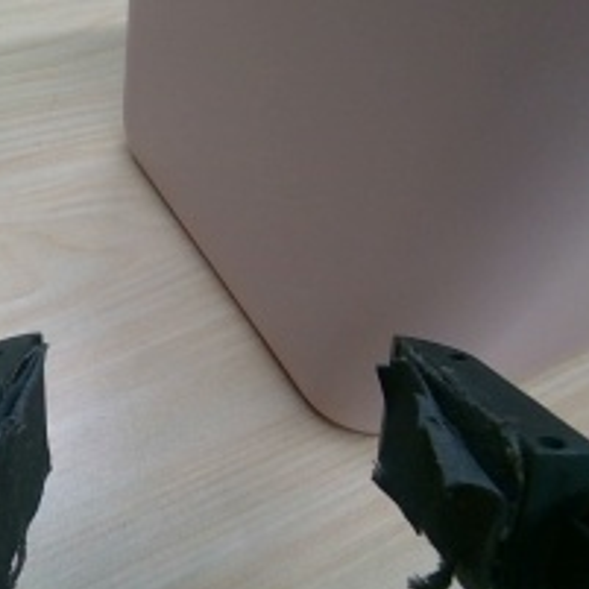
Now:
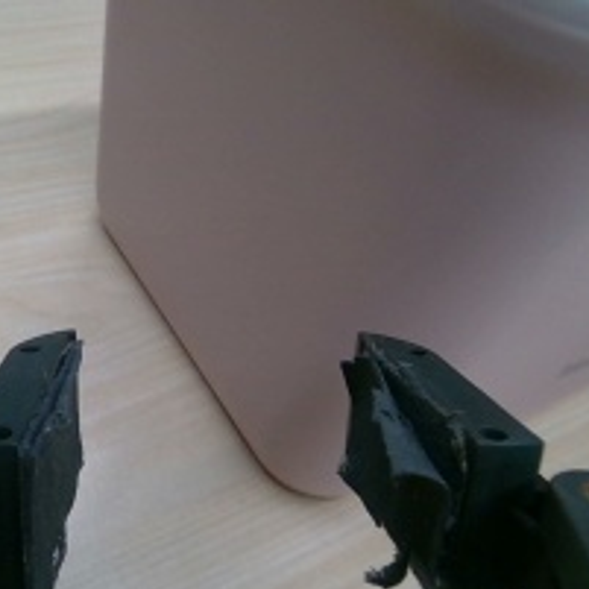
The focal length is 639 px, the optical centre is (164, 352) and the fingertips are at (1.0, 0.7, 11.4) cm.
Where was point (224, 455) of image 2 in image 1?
[267, 391]
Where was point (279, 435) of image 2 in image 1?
[324, 372]
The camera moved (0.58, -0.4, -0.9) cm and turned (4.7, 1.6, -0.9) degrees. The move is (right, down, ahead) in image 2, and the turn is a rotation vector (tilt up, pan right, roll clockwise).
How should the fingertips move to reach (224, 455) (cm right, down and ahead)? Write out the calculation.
Same point in image 1: (267, 391)
Lens distortion: small
Without the rotation = (267, 391) rotated by (-4.7, -1.6, 0.9) degrees = (249, 445)
Parallax in x = 249 - 224 = 25 px
Pixels from centre = 249 - 164 = 85 px
Depth = (focal length * move right - pixels from centre * move ahead) / parallax = (639 * 0.58 - 85 * (-0.9)) / 25 = (370.62 - (-76.5)) / 25 = 447.12 / 25 = 17.9 cm
Right of the camera = (x - centre x) * depth / focal length = (224 - 164) * 17.9 / 639 = 1.7 cm
Down from the camera = (y - centre y) * depth / focal length = (455 - 352) * 17.9 / 639 = 2.9 cm
Offset = (right, down, depth) - fingertips = (1.7, 2.9, 17.9) - (1.0, 0.7, 11.4) = (0.7, 2.2, 6.5) cm
If I closed now, would that point be between the fingertips? no
